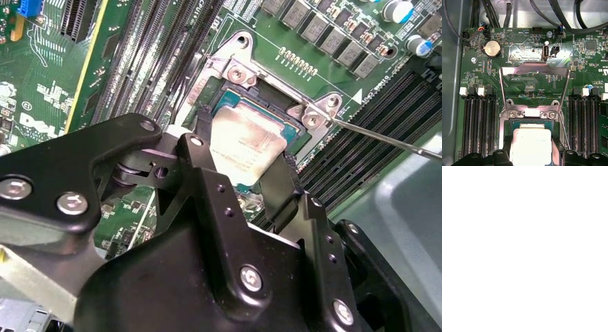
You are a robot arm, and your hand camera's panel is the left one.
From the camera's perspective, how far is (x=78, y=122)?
12.6cm

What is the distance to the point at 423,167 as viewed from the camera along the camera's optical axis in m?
0.155

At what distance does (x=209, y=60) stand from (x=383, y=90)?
0.293ft

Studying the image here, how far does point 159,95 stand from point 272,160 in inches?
2.74

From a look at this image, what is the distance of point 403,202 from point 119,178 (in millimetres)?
153

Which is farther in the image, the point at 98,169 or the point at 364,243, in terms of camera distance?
the point at 364,243

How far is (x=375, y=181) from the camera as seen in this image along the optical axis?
0.560ft

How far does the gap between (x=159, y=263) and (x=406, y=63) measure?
141 mm

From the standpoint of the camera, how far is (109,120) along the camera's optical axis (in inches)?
3.75

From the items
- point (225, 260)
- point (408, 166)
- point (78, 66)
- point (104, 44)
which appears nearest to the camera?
point (225, 260)

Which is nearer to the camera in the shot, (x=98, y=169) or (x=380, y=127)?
(x=98, y=169)

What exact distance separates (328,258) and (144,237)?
152mm

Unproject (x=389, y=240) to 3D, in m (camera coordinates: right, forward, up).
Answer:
(0.095, 0.151, -0.042)

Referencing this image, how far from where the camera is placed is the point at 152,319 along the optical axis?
0.167 feet

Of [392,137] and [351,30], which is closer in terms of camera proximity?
[351,30]

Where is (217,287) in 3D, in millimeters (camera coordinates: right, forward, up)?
(-1, 61, -28)

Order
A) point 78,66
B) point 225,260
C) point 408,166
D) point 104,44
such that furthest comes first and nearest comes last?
1. point 408,166
2. point 78,66
3. point 104,44
4. point 225,260

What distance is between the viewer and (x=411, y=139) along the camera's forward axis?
5.93 inches

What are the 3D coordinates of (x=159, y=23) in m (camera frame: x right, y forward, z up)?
(-0.027, 0.120, 0.062)

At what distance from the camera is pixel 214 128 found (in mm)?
141

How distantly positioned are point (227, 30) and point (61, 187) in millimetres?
97

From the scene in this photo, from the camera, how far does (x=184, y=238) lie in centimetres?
7.1

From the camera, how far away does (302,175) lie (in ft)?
0.554
